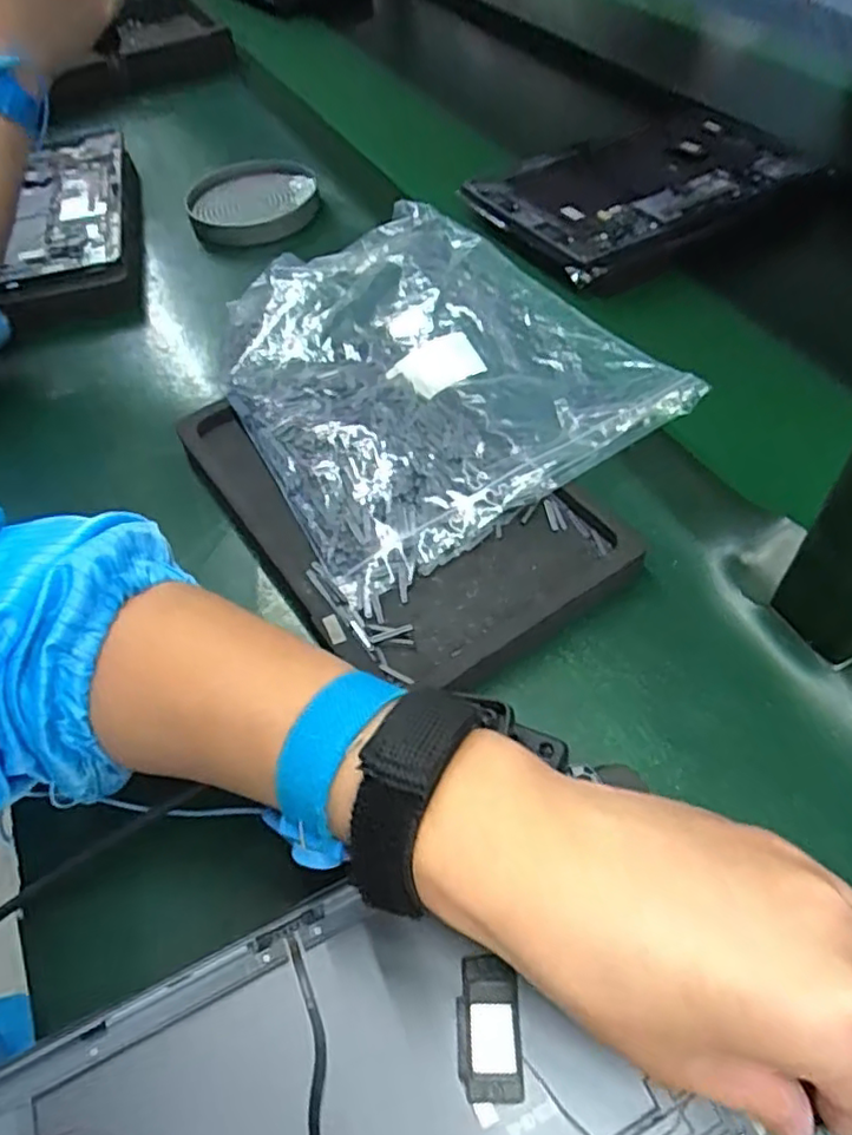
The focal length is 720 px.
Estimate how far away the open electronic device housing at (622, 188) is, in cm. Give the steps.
Opposite edges: (460, 195), (825, 170)
Actual span ≈ 30.4 cm
Span in pixels = sqrt((825 - 460)^2 + (195 - 170)^2) = 366 px
Depth = focal length * actual span / span in pixels = 720 * 30.4 / 366 = 59.8 cm
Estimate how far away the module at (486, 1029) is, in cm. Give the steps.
Opposite edges: (483, 953), (493, 1105)
Actual span ≈ 5.0 cm
Span in pixels = sqrt((493 - 483)^2 + (1105 - 953)^2) = 152 px
Depth = focal length * actual span / span in pixels = 720 * 5.0 / 152 = 23.7 cm
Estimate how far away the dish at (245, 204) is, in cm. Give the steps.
Opposite edges: (187, 217), (318, 190)
Actual span ≈ 11.7 cm
Span in pixels = sqrt((318 - 187)^2 + (217 - 190)^2) = 134 px
Depth = focal length * actual span / span in pixels = 720 * 11.7 / 134 = 62.9 cm
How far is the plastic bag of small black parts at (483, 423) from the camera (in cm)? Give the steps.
Opposite edges: (345, 604), (700, 378)
Actual span ≈ 26.4 cm
Span in pixels = sqrt((700 - 345)^2 + (604 - 378)^2) = 421 px
Depth = focal length * actual span / span in pixels = 720 * 26.4 / 421 = 45.1 cm
